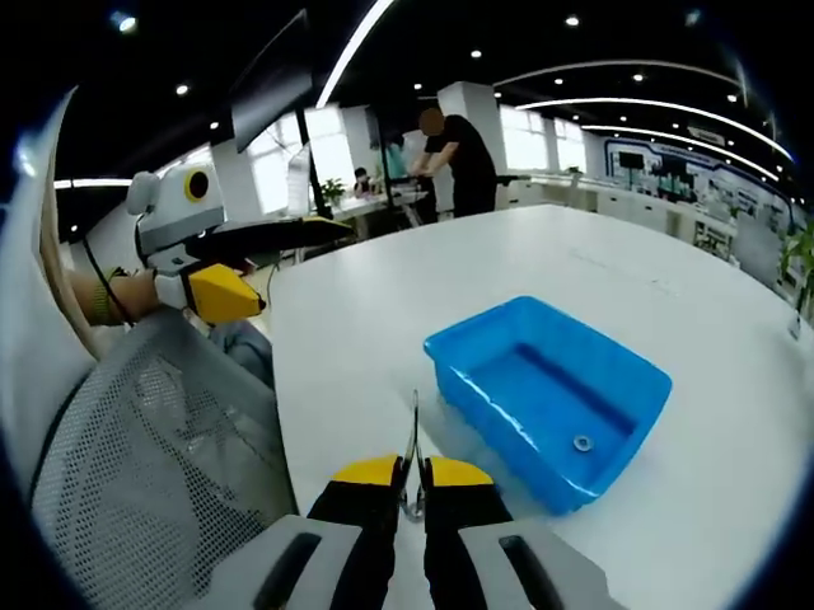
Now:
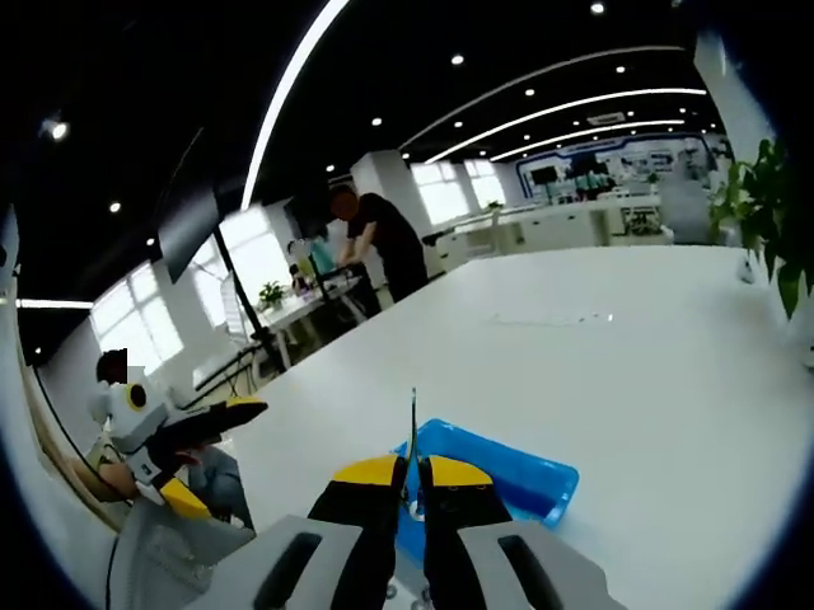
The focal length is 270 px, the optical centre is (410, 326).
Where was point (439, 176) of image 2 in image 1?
[526, 124]
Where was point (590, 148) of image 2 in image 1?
[683, 155]
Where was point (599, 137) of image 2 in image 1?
[694, 150]
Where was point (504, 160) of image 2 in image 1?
[595, 132]
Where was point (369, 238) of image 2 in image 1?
[447, 156]
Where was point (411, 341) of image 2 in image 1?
[485, 246]
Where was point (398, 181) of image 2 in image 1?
[485, 116]
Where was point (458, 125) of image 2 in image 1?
[558, 82]
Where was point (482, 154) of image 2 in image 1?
[575, 118]
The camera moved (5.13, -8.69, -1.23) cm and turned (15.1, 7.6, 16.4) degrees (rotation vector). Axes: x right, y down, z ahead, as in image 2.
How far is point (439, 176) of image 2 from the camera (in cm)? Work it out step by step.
In image 1: (526, 124)
Lens distortion: too large to triangulate
Depth ~ 514.0 cm
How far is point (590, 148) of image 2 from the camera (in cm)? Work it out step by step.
In image 1: (683, 155)
Lens distortion: too large to triangulate
Depth ~ 362.3 cm
